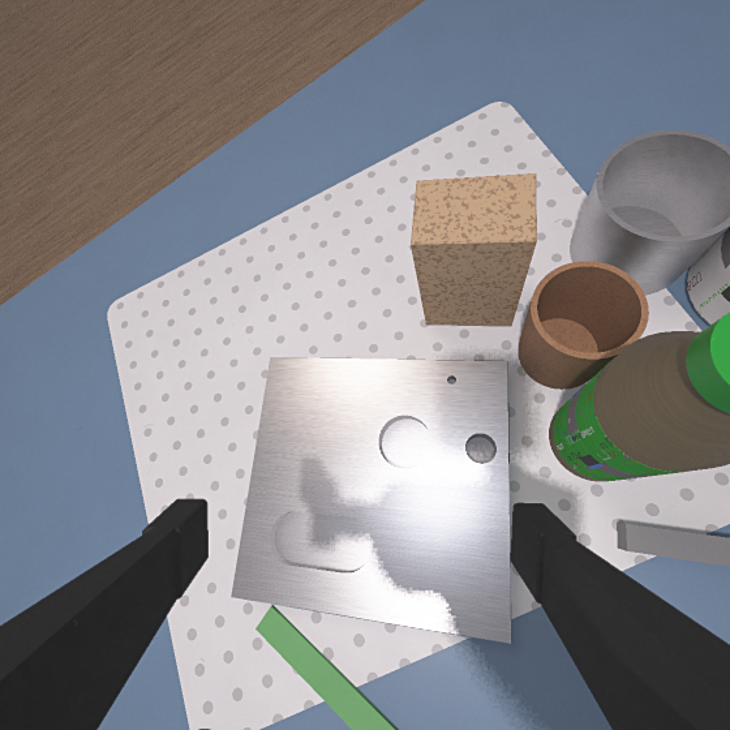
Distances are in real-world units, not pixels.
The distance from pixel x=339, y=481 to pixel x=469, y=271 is 15.1cm.
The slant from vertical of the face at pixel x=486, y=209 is 90°.
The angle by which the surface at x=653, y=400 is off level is 68°.
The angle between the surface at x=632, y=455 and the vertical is 0°.
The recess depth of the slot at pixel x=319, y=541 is 0.7cm.
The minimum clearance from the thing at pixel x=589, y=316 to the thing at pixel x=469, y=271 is 0.7cm.
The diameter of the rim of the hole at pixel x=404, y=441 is 3.4cm.
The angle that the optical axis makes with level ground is 68°.
